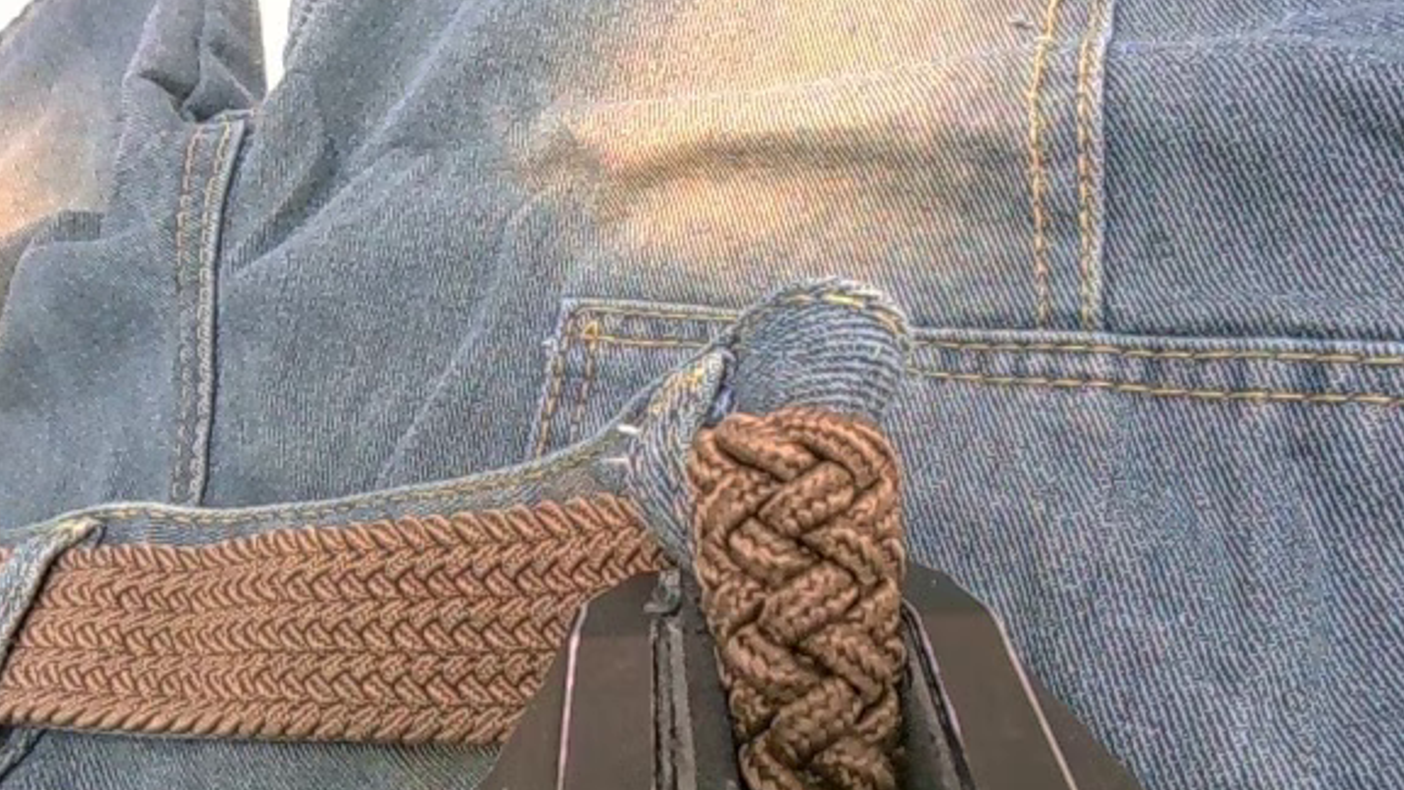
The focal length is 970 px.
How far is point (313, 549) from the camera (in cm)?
11.8
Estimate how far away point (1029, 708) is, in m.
0.07
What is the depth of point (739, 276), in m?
0.16
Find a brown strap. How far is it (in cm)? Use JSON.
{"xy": [798, 515], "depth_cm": 7.3}
